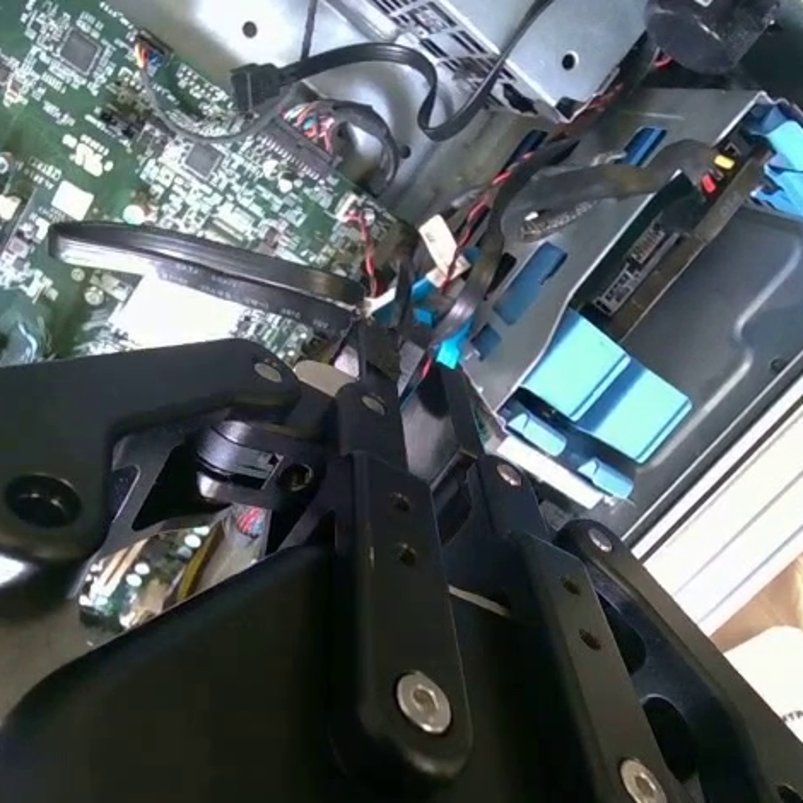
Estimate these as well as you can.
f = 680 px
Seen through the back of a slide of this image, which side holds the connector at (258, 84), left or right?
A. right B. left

A.

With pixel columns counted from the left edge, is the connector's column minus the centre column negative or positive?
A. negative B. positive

A.

